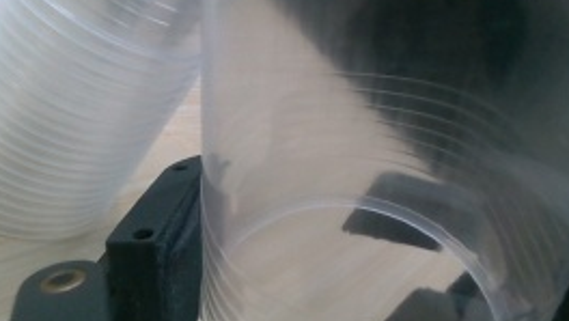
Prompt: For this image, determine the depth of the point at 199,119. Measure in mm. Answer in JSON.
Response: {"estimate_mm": 307}

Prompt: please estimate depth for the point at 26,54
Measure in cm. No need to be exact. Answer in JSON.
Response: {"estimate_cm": 14}

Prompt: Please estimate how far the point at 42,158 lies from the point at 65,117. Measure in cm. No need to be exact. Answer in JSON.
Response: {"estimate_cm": 2}

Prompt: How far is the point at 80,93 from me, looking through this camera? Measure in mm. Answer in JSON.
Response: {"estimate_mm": 143}

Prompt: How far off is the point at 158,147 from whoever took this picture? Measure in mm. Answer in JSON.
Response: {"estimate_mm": 263}

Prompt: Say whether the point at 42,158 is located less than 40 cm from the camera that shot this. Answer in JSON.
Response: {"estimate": true}

